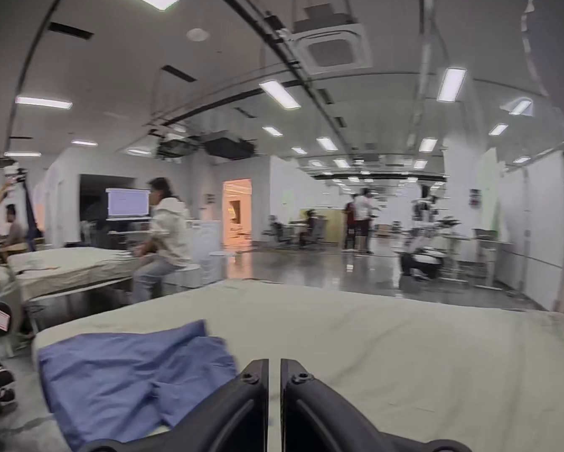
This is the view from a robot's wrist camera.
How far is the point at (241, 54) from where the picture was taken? 5.08 m.
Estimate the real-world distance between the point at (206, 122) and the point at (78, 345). 8.58 m.
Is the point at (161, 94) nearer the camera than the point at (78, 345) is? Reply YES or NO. NO.
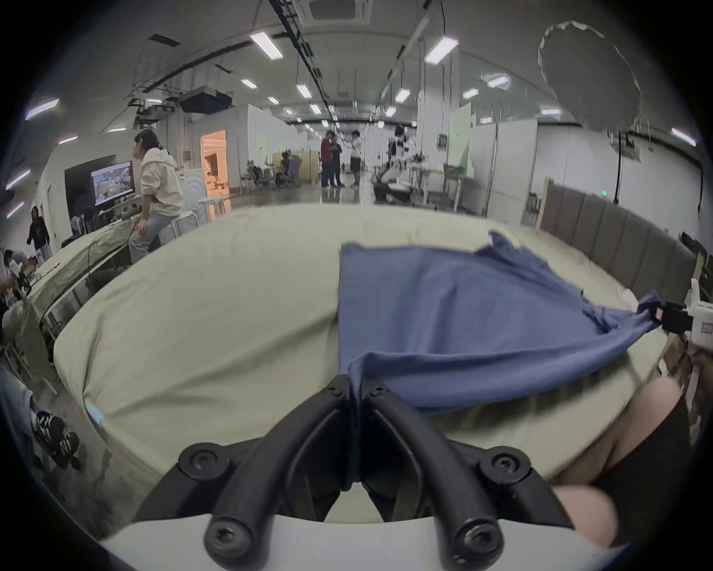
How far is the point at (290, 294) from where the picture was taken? 0.32 m.
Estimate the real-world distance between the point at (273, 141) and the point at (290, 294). 8.56 m.
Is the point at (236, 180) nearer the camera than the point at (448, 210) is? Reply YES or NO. NO.
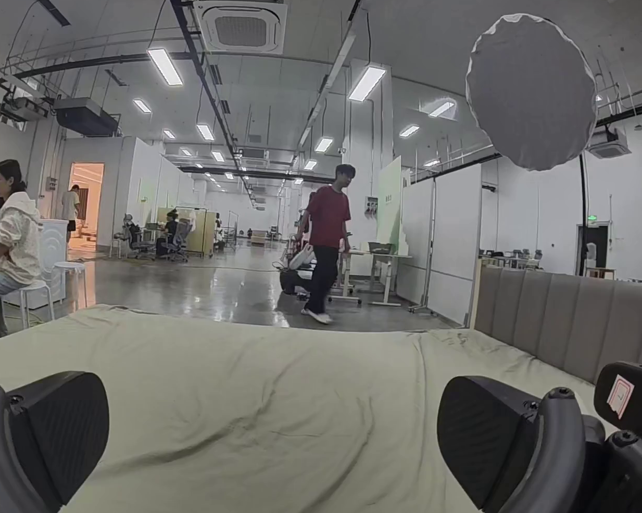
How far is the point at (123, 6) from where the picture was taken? 3.34 m.
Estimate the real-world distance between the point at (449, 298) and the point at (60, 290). 4.20 m.
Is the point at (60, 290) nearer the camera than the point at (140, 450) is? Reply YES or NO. NO.
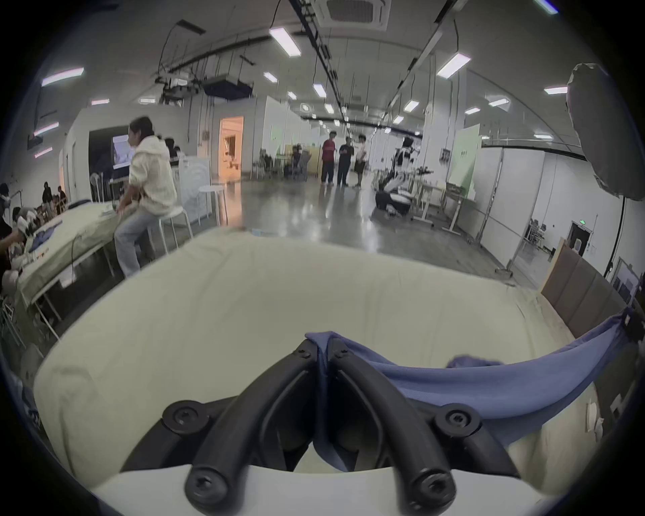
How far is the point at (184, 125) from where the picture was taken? 4.58 m.
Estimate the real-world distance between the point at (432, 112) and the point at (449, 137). 0.89 m.
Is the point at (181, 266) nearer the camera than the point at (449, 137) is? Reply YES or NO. YES.
